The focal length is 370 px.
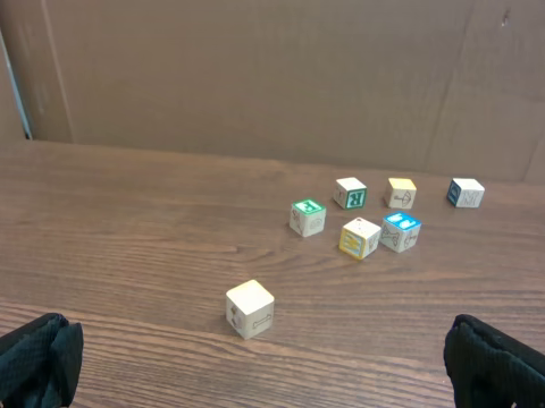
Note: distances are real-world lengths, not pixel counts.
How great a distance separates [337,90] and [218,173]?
224 millimetres

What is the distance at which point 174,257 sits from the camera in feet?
1.262

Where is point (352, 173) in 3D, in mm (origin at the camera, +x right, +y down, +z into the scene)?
(126, -48, 598)

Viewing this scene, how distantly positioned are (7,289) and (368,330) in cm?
33.1

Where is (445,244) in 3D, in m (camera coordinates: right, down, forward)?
(0.199, 0.047, 0.437)

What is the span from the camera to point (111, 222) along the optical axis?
436 mm

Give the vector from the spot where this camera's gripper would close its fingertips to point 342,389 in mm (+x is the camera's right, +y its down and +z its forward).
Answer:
(57, 100, 173)

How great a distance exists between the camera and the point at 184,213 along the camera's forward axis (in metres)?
0.464

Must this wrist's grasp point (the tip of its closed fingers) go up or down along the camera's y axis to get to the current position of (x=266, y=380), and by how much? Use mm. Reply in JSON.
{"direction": "down", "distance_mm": 95}

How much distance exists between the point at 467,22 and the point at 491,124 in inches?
5.98

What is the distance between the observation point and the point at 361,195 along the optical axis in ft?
1.601

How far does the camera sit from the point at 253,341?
29.8 cm

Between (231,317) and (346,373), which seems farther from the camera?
(231,317)

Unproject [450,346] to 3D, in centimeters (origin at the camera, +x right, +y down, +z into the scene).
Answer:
(4.4, 3.6, 9.4)

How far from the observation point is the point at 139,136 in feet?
2.182

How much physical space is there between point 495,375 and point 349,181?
42.7cm

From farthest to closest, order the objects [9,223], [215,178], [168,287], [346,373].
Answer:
[215,178] → [9,223] → [168,287] → [346,373]

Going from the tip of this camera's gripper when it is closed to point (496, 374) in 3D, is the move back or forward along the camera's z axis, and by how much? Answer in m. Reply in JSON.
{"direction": "back", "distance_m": 0.018}

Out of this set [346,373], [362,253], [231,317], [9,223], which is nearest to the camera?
[346,373]

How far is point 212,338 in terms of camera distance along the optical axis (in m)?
0.298

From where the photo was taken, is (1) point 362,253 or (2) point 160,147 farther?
(2) point 160,147

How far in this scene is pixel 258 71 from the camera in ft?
1.905

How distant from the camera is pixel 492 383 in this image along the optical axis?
78 mm

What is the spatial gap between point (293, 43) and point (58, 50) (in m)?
0.405

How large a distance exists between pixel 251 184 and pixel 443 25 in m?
0.340

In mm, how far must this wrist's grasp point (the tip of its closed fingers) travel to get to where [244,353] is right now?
211

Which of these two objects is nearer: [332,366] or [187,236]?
[332,366]
